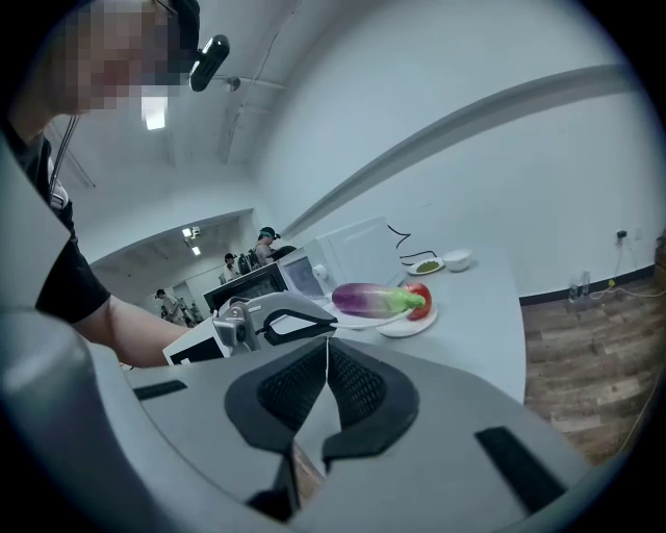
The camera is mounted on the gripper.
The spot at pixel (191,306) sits 3.72 metres from the camera.
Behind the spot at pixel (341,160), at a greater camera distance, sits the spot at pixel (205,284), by 2.71 metres.
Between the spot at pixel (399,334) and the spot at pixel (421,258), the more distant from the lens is the spot at pixel (421,258).
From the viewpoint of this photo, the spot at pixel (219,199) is 2.24 metres away.
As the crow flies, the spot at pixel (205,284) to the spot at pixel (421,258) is 5.44 metres.
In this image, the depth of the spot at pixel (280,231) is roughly 2.63 metres.
